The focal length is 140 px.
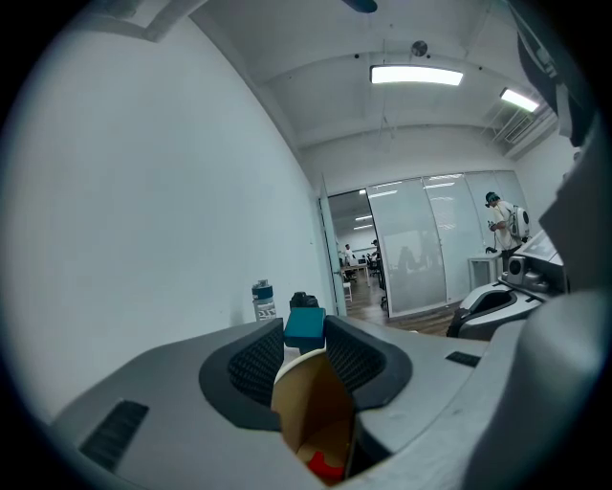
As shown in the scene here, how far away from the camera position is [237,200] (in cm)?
58.7

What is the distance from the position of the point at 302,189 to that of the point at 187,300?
178.2 cm

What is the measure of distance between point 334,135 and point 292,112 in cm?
93.9

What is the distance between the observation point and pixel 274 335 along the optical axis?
9.1cm

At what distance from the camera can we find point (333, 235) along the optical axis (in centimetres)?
233.3

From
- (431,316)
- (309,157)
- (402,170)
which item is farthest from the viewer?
(309,157)

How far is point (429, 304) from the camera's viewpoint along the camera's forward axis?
2.036m

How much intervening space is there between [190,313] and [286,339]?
0.376 meters

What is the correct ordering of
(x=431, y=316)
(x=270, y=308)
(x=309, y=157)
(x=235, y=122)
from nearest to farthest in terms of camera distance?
(x=270, y=308) → (x=235, y=122) → (x=431, y=316) → (x=309, y=157)

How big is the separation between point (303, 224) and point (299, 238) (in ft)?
0.938

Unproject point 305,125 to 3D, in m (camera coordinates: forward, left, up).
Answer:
(2.175, 0.007, 2.148)

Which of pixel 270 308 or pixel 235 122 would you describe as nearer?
pixel 270 308

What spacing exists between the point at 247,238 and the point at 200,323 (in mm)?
384

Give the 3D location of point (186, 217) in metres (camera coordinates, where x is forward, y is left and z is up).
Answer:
(0.347, 0.348, 0.077)

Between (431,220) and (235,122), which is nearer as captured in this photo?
(235,122)

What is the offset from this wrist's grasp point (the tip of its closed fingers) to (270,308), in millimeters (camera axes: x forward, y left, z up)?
(338, 127, -162)

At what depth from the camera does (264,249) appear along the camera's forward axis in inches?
28.78

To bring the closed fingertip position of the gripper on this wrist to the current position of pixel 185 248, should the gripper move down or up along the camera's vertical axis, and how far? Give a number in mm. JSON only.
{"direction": "up", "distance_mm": 42}

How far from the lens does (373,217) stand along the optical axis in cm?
241.0

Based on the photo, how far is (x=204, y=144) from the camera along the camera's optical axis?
412mm

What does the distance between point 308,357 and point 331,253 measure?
2.398 metres

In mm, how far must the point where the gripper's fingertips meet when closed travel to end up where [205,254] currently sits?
430

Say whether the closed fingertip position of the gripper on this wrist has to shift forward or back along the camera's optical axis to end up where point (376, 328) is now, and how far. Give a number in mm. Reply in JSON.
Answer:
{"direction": "back", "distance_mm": 36}

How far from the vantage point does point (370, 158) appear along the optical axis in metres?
2.379

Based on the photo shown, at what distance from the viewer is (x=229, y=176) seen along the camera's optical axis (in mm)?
544

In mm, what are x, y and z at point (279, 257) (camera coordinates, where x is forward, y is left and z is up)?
(877, 162, -85)

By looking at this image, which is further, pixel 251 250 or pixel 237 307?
pixel 251 250
